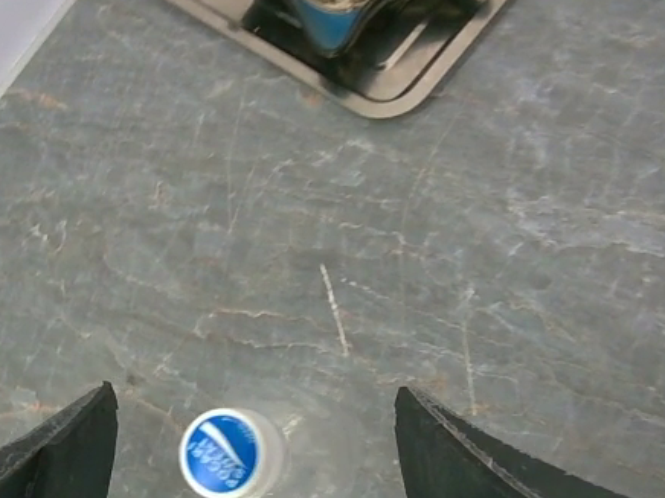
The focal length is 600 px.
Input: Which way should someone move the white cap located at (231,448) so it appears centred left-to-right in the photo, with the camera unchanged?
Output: right
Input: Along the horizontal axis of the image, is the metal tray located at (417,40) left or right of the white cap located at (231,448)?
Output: right
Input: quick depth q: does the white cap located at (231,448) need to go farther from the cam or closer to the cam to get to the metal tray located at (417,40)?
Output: farther
